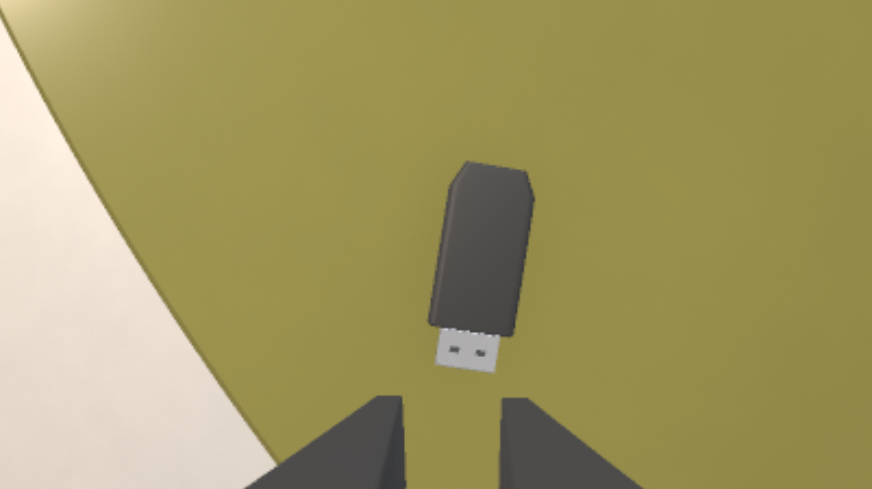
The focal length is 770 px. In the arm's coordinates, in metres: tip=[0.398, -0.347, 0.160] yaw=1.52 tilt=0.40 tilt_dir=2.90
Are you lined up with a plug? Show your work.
Plug: at (481, 264)
Spot straight below the gripper: (432, 361)
Gap right in the picture ≈ 0.011 m
Gap up in the picture ≈ 0.024 m
Picture right, in the arm's axes = (cos(yaw), sin(yaw)) = (cos(1.52), sin(1.52)) = (0.051, 0.999)
Picture up, in the arm's axes = (-sin(yaw), cos(yaw)) = (-0.999, 0.051)
Move = gap right * picture right + gap up * picture up = 0.011 * (0.051, 0.999) + 0.024 * (-0.999, 0.051) = (-0.023, 0.012) m
New position = tip + move = (0.398, -0.347) + (-0.023, 0.012) = (0.375, -0.335) m
Distance to move = sqrt((-0.023)^2 + 0.012^2) = 0.026 m
Lined up (within 0.02 m)? 0.026 >= 0.02, so no
